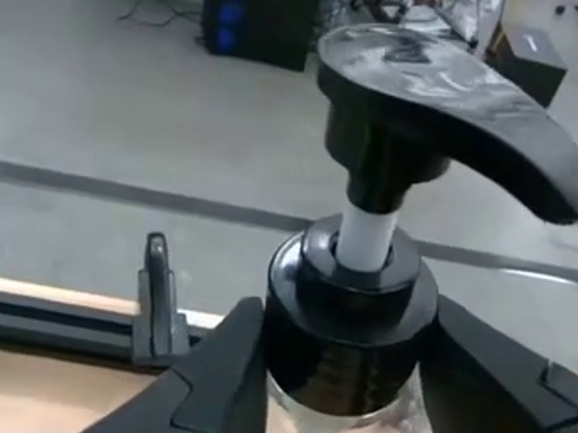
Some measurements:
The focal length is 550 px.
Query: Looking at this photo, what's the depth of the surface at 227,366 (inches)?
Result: 2.9
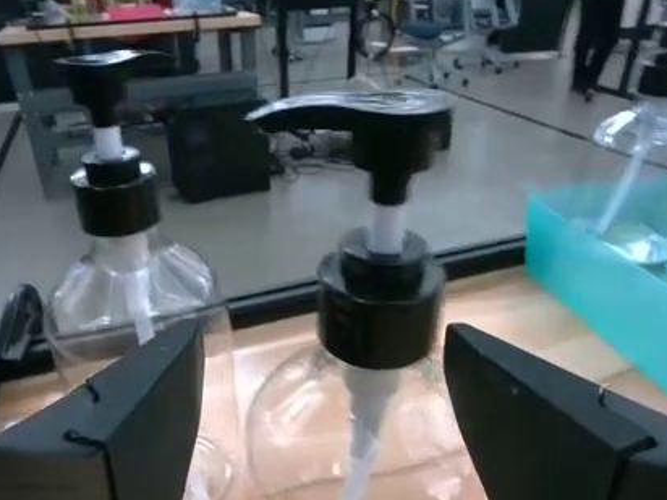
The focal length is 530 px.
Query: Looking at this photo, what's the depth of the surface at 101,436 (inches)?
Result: 2.3
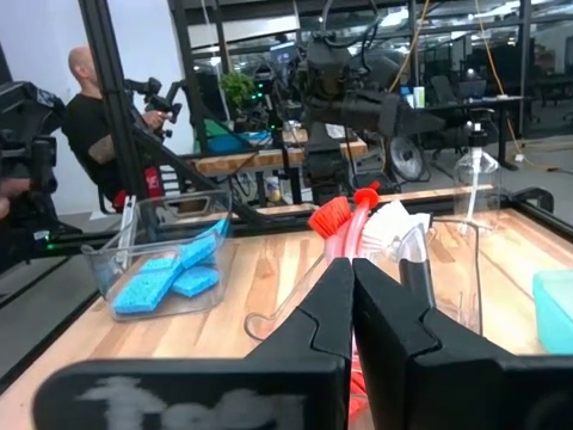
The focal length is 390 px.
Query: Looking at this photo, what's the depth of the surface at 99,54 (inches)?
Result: 27.0
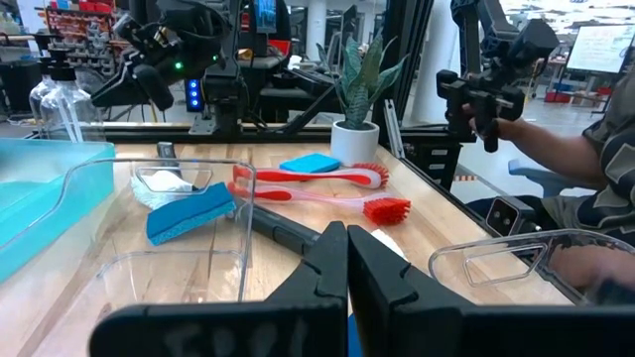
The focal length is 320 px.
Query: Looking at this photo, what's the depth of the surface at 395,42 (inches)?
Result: 31.6
